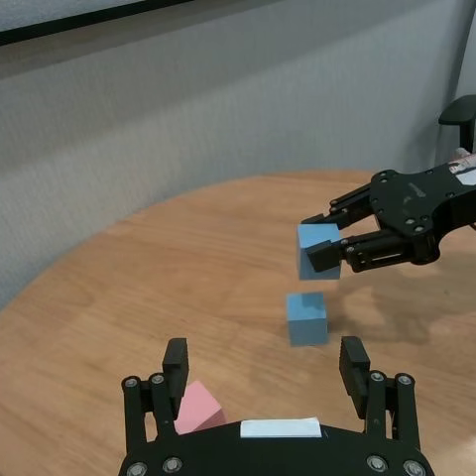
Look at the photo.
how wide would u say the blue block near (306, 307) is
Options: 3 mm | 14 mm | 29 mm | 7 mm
29 mm
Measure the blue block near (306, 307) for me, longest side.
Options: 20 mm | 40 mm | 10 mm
40 mm
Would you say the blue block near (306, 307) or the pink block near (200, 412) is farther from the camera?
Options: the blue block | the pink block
the blue block
